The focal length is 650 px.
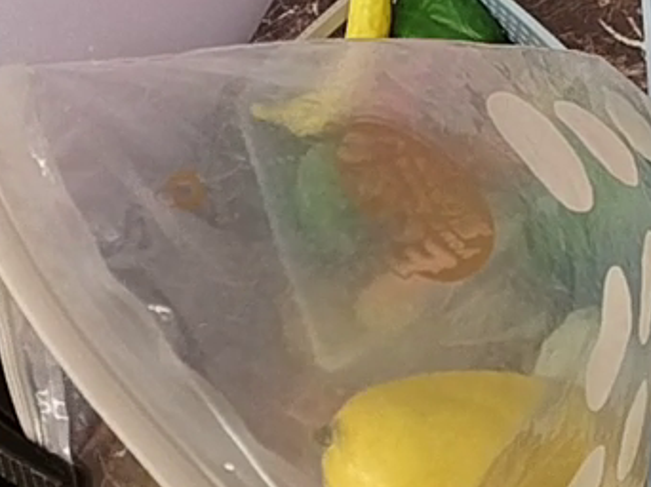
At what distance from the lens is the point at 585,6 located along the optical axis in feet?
1.459

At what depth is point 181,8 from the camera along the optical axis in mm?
759

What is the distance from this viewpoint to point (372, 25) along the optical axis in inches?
17.62

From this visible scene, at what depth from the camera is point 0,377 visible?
0.168m

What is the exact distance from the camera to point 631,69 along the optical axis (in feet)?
1.290

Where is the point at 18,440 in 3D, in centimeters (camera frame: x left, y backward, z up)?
(7.9, -14.9, -4.8)

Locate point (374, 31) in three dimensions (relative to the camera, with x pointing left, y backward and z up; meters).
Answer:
(-0.033, -0.448, 0.151)

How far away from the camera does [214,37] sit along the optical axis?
79.6cm

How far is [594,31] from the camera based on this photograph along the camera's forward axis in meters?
0.429

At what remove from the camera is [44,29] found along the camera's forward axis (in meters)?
0.652

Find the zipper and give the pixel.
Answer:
(172, 421)
